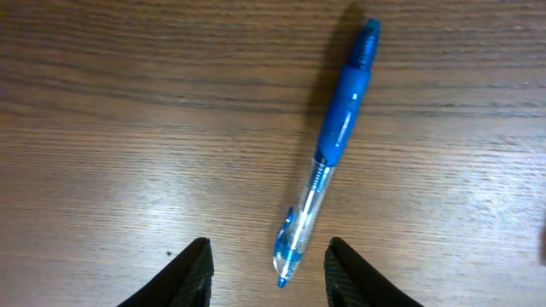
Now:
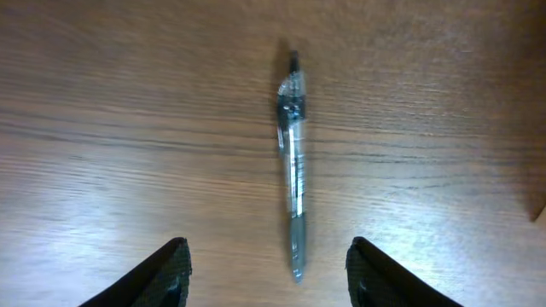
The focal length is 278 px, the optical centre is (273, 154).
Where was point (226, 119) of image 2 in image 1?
[517, 65]
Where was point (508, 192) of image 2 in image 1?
out of view
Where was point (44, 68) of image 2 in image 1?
[276, 19]
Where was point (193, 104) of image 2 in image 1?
[472, 47]
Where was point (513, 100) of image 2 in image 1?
out of view
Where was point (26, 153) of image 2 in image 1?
[239, 133]
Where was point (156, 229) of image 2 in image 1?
[379, 215]
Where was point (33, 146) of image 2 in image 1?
[248, 123]
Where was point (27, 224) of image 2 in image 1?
[230, 213]
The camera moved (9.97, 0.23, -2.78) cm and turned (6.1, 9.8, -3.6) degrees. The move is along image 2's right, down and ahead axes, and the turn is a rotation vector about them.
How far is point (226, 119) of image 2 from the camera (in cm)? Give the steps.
Match in image 1: (517, 65)
Lens distortion: small
Without the rotation = (517, 65) rotated by (-6.1, -9.8, 3.6) degrees = (442, 117)
Disparity in x = 442 - 226 = 216 px
Pixels from centre = 442 - 273 = 169 px
Depth = (focal length * move right - pixels from centre * move ahead) / disparity = (278 * 9.97 - 169 * (-2.78)) / 216 = (2771.66 - (-469.82)) / 216 = 3241.48 / 216 = 15.0 cm
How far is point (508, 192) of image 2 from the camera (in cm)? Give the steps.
Match in image 1: out of view, so can't triangulate
Estimated depth ~ 16.8 cm
